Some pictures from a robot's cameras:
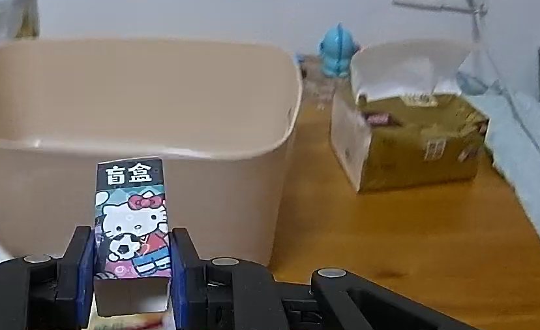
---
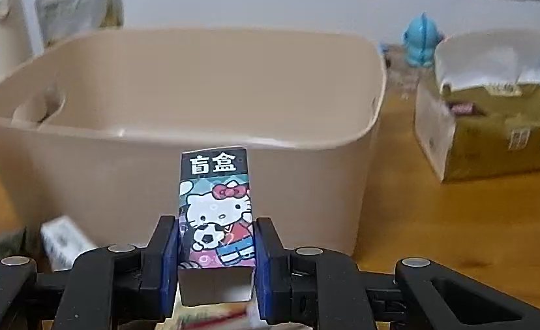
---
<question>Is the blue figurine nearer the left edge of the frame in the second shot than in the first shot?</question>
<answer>No</answer>
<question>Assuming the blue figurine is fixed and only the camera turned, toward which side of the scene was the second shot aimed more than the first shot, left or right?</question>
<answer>Left</answer>
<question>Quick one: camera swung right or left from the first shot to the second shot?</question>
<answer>Left</answer>
